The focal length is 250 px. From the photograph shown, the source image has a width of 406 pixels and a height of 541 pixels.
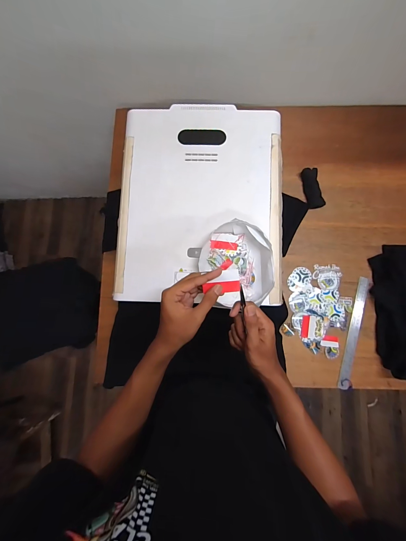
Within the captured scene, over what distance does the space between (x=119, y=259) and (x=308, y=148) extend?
0.72m

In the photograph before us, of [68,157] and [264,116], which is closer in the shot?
[264,116]

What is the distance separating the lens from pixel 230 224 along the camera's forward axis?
22.56 inches

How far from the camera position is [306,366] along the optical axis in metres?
0.71

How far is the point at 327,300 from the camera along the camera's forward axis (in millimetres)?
733

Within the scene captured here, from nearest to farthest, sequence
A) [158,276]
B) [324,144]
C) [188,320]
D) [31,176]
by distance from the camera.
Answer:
[188,320] < [158,276] < [324,144] < [31,176]

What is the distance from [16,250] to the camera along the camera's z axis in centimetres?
164.9

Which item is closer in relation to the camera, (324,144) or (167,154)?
(167,154)

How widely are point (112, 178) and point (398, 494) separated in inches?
83.58

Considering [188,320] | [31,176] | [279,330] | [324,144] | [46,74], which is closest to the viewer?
[188,320]

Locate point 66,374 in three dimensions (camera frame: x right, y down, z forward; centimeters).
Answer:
(-80.7, 61.8, 146.7)

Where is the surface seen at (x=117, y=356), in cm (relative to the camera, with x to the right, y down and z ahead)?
(-24.7, 24.8, 71.6)

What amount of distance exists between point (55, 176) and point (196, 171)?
1.46 meters

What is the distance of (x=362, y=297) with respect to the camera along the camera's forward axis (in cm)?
73.5

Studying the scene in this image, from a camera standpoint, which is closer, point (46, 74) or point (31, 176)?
point (46, 74)

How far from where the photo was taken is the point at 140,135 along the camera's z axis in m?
0.64

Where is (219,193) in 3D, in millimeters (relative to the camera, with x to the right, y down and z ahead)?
(41, -193, 618)

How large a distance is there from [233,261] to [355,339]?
0.45 meters

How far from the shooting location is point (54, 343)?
36.64 inches

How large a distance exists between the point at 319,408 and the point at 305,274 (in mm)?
1084

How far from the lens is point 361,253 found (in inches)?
29.48

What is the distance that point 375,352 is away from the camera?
70.8cm

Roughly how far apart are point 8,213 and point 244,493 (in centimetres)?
201.5
